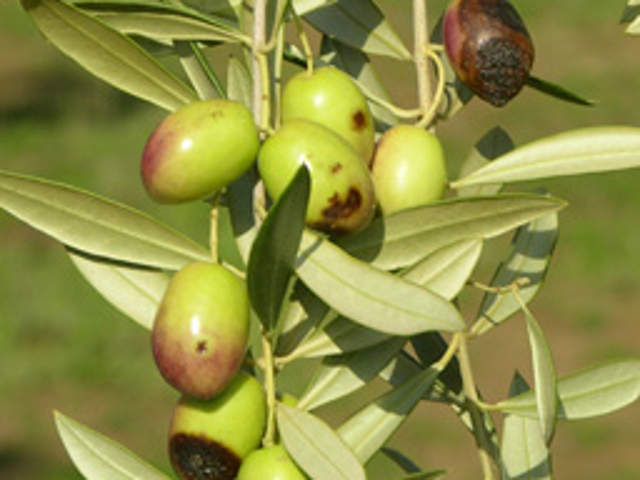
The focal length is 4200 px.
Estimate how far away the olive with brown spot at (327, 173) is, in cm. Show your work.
Opposite edges: (264, 139), (374, 215)
True span ~ 2.3 cm
Apparent span = sqrt((374 - 264)**2 + (215 - 139)**2) = 134 px
Distance = focal length * true span / apparent span = 4200 * 2.3 / 134 = 72.1 cm
